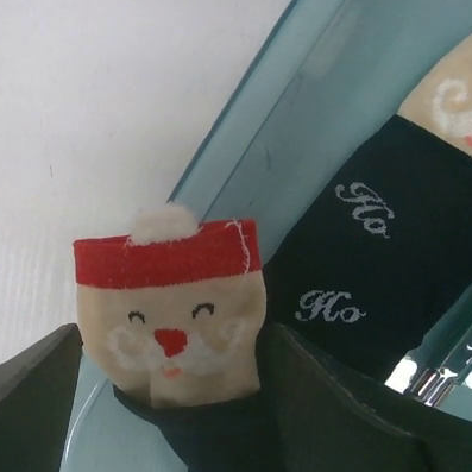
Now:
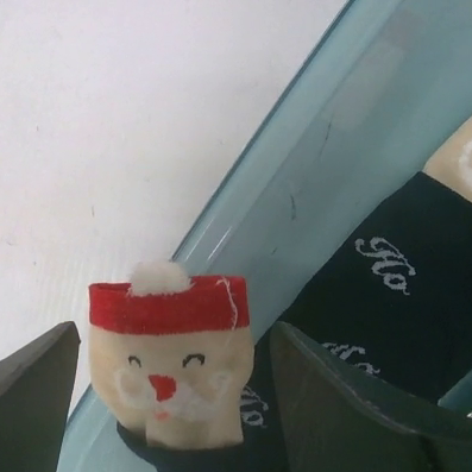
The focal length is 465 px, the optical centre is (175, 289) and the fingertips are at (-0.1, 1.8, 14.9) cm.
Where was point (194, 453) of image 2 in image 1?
[208, 407]
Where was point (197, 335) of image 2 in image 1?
[207, 283]
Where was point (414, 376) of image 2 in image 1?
[399, 315]
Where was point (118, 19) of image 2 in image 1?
out of view
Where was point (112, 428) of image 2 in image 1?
[109, 394]
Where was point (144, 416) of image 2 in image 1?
[148, 376]
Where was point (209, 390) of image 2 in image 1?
[221, 341]
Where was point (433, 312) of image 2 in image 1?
[413, 252]
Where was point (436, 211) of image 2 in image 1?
[411, 153]
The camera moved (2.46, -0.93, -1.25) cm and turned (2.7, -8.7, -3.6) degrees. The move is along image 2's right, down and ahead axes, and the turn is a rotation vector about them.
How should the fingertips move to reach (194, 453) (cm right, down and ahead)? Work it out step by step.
In image 1: (208, 407)
Lens distortion: small
Without the rotation = (208, 407) rotated by (-2.7, 8.7, 3.6) degrees = (273, 438)
Shift in x = 273 - 194 = 79 px
Pixels from centre = 273 - 175 = 98 px
Depth = (focal length * move right - pixels from centre * move ahead) / shift = (465 * 2.46 - 98 * (-1.25)) / 79 = (1143.9 - (-122.5)) / 79 = 1266.4 / 79 = 16.0 cm
Right of the camera = (x - centre x) * depth / focal length = (194 - 175) * 16.0 / 465 = 0.7 cm
Down from the camera = (y - centre y) * depth / focal length = (453 - 289) * 16.0 / 465 = 5.6 cm
From the fingertips = (right, down, depth) - fingertips = (0.7, 5.6, 16.0) - (-0.1, 1.8, 14.9) = (0.8, 3.8, 1.1) cm
Would closing now pinch that exact spot? no
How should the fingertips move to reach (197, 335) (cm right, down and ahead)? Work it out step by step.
In image 1: (207, 283)
Lens distortion: small
Without the rotation = (207, 283) rotated by (-2.7, 8.7, 3.6) degrees = (279, 309)
Shift in x = 279 - 197 = 82 px
Pixels from centre = 279 - 175 = 104 px
Depth = (focal length * move right - pixels from centre * move ahead) / shift = (465 * 2.46 - 104 * (-1.25)) / 82 = (1143.9 - (-130)) / 82 = 1273.9 / 82 = 15.5 cm
Right of the camera = (x - centre x) * depth / focal length = (197 - 175) * 15.5 / 465 = 0.7 cm
Down from the camera = (y - centre y) * depth / focal length = (335 - 289) * 15.5 / 465 = 1.5 cm
From the fingertips = (right, down, depth) - fingertips = (0.7, 1.5, 15.5) - (-0.1, 1.8, 14.9) = (0.8, -0.3, 0.6) cm
Would closing now pinch that exact spot? maybe
